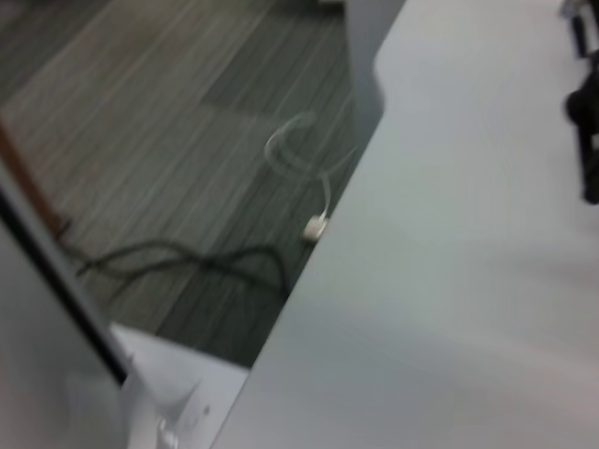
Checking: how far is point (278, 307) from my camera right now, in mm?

Maybe 1272 mm.

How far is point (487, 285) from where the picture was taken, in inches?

About 13.1 in.

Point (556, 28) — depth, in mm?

I'd say 466 mm.

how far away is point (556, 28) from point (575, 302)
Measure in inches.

I get 9.1 in.

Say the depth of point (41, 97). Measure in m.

About 1.847 m from the camera.

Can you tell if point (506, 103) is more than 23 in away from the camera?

No.

